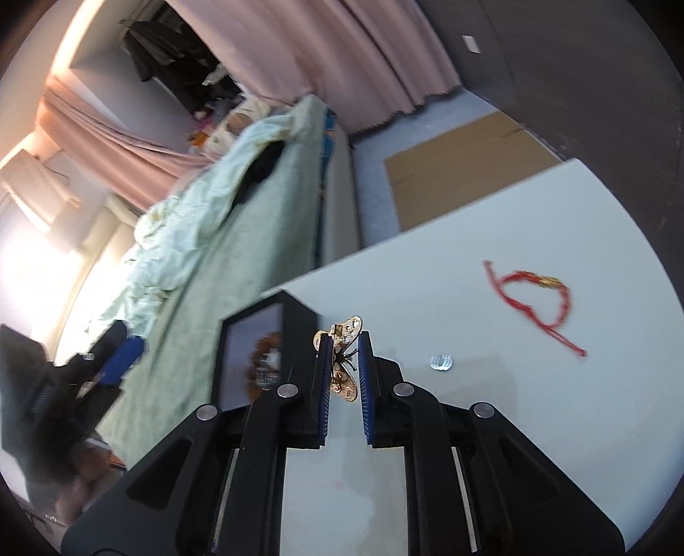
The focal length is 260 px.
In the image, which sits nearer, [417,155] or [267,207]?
[267,207]

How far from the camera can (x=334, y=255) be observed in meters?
0.664

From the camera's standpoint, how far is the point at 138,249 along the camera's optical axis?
1.181m

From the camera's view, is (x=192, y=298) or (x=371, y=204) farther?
(x=371, y=204)

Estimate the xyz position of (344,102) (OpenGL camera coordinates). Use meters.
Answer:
(0.013, 1.001, -1.310)

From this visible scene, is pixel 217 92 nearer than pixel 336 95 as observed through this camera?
No

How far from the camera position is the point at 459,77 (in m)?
1.149

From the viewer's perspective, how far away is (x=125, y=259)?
1150 mm

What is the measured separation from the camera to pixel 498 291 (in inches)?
7.28

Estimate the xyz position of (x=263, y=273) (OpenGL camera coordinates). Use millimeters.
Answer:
(-135, 1, -433)

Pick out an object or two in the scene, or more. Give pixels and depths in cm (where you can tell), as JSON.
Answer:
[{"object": "box", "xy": [299, 317], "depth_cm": 25.1}, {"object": "gold butterfly brooch", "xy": [351, 327], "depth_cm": 12.9}, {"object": "small silver ring", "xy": [441, 362]}, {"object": "red cord bracelet", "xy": [535, 295]}, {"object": "white table", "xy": [527, 406], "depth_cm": 12.7}]

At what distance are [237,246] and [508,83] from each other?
3.814 feet

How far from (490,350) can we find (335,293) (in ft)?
0.577

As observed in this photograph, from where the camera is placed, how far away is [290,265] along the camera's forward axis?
48.9cm

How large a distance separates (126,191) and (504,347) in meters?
2.645

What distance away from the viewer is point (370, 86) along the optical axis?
1234 millimetres

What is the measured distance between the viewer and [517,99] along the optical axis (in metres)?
0.713

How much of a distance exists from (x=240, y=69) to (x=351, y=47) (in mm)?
612
